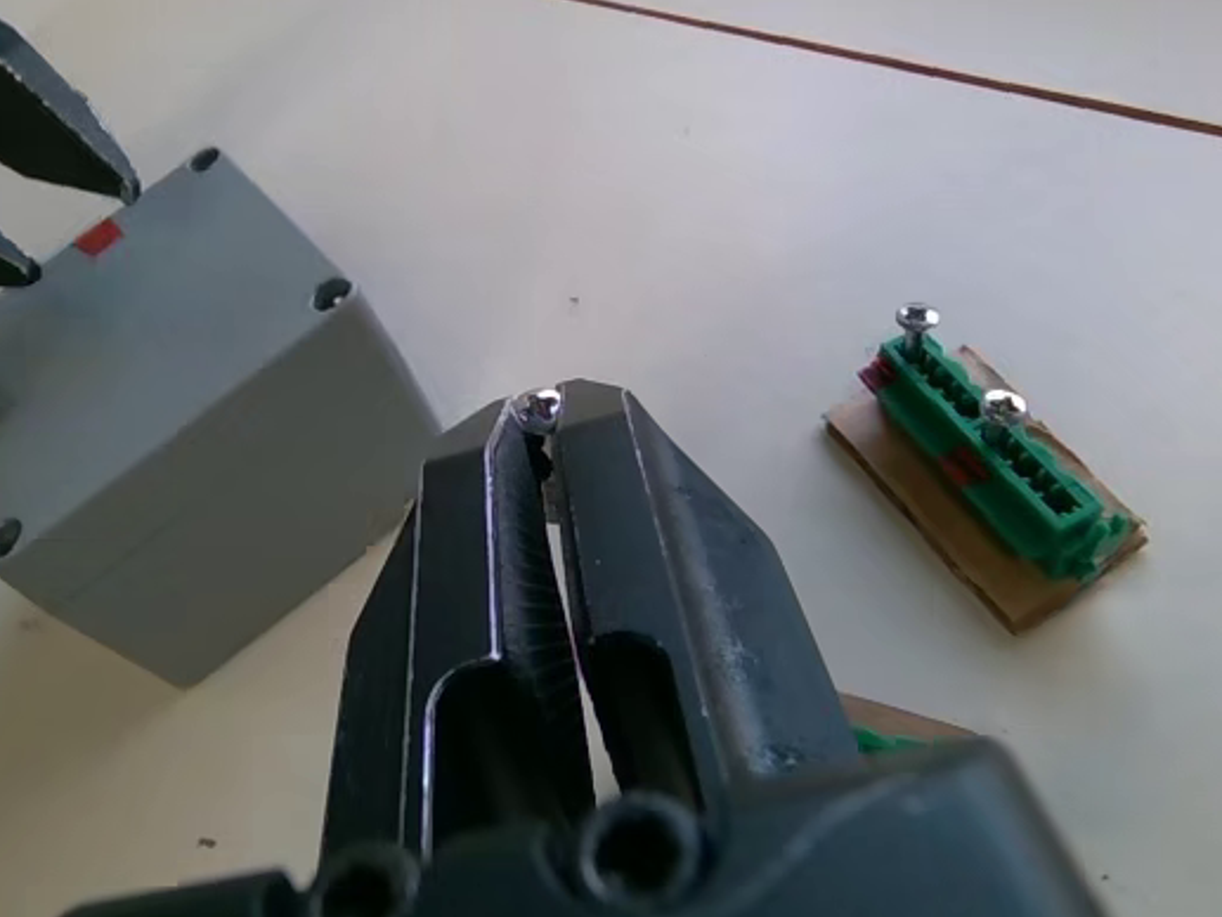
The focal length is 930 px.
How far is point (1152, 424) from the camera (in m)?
0.157
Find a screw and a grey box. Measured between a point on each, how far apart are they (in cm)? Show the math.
Screw: pixel (913, 317), depth: about 16.0 cm
Grey box: pixel (187, 424), depth: about 14.9 cm
Difference across the image: about 12.4 cm
Depth difference = 16.0 - 14.9 = 1.1 cm
Total distance = sqrt(difference across the image^2 + depth difference^2) = sqrt(12.4^2 + 1.1^2) = 12.4 cm
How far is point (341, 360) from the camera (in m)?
0.158
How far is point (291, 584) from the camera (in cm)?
18.3
